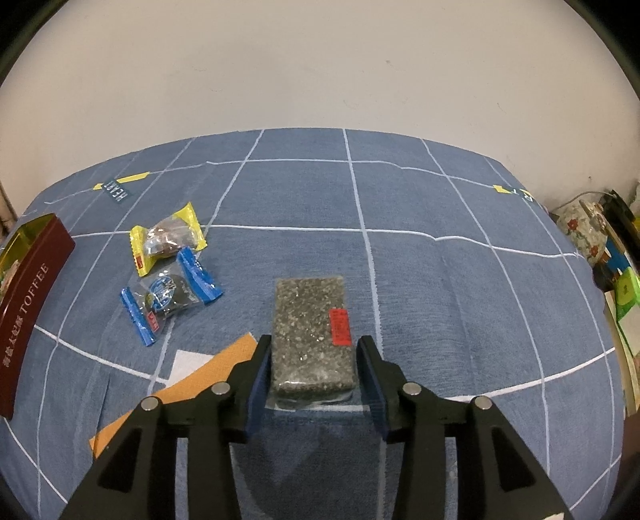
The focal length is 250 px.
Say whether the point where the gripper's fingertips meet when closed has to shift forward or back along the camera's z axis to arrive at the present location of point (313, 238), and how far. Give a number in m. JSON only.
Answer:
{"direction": "forward", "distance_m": 0.049}

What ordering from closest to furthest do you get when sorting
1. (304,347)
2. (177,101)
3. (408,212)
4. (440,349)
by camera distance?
(304,347), (440,349), (408,212), (177,101)

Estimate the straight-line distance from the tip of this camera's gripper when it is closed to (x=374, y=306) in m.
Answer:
0.04

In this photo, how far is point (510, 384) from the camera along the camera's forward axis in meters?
0.10

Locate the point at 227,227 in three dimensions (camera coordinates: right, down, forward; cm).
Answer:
(-7.1, -4.0, 18.7)

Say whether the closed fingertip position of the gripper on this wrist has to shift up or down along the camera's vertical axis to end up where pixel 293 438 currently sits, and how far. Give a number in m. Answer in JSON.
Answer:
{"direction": "down", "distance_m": 0.039}

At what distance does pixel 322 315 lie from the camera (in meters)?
0.11

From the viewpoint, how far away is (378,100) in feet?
0.95

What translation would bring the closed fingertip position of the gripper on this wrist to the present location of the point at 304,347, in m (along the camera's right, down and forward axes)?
(-0.006, -0.007, -0.029)

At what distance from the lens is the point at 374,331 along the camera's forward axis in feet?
0.43

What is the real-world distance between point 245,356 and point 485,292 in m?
0.17

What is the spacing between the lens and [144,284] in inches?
5.92

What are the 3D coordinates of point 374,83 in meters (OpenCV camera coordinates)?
(0.086, -0.283, 0.271)

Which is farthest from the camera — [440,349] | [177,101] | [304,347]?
[177,101]

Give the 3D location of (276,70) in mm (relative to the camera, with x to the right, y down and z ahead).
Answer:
(-57, -301, 263)

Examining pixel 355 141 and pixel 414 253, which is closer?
pixel 414 253

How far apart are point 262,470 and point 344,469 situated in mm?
38

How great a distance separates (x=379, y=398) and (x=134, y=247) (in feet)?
0.62

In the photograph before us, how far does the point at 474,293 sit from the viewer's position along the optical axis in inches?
5.82

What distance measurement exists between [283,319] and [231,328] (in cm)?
4.2

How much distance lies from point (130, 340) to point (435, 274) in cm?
21.1

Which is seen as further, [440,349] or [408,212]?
[408,212]

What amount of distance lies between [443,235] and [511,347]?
0.350 ft

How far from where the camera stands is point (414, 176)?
24.7cm

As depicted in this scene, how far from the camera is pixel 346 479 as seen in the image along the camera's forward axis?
0.08 metres

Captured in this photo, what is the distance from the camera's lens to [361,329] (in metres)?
0.13

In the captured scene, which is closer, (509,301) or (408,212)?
(509,301)
